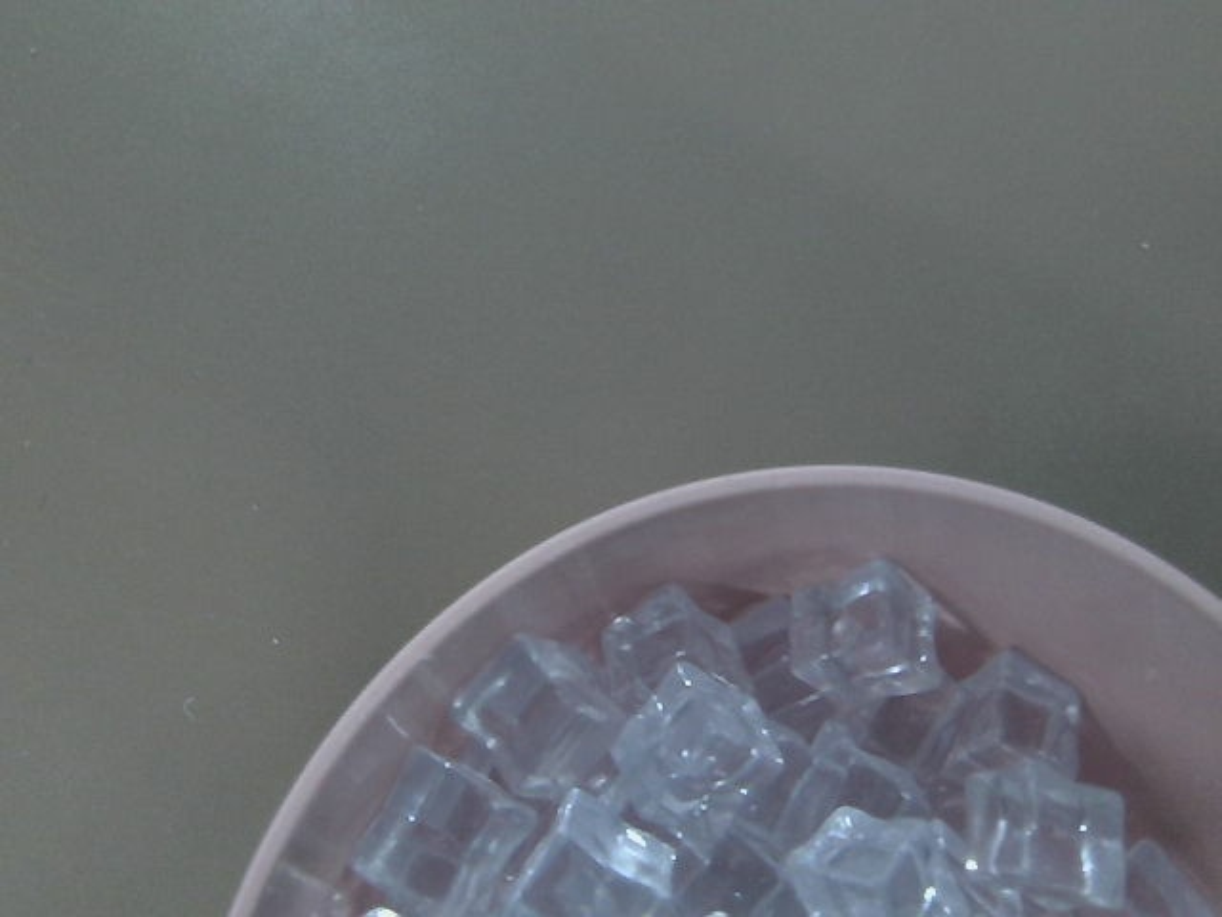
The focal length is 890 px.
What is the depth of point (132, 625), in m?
0.231
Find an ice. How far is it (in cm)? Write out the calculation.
Position in the image: (434, 851)
Edge pixels: (382, 810), (502, 878)
Apparent span = sqrt((502 - 382)^2 + (878 - 810)^2) = 138 px
Actual span ≈ 2.6 cm
Depth = focal length * actual span / apparent span = 890 * 2.6 / 138 = 16.8 cm
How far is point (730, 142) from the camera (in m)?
0.272
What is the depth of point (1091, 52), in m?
0.286
